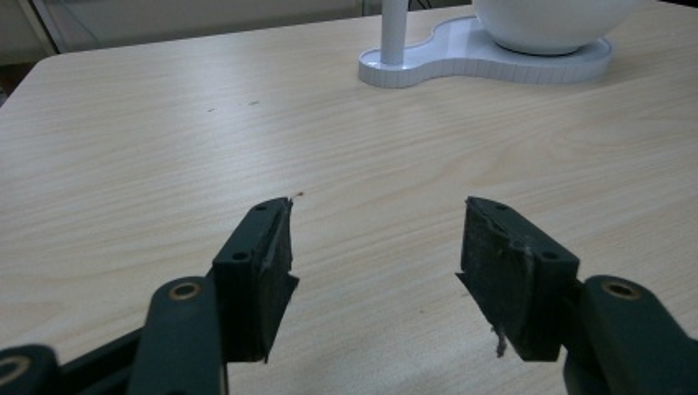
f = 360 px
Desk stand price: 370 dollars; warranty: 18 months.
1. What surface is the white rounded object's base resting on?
A light wooden tabletop
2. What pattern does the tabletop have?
It has a light wood-grain pattern with fine streaks.
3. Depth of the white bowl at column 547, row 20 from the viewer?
I'd estimate 27.8 cm.
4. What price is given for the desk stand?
370 dollars
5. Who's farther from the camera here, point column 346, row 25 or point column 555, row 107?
I think point column 346, row 25.
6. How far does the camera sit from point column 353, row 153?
It's 22.3 cm away.
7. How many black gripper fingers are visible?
Two
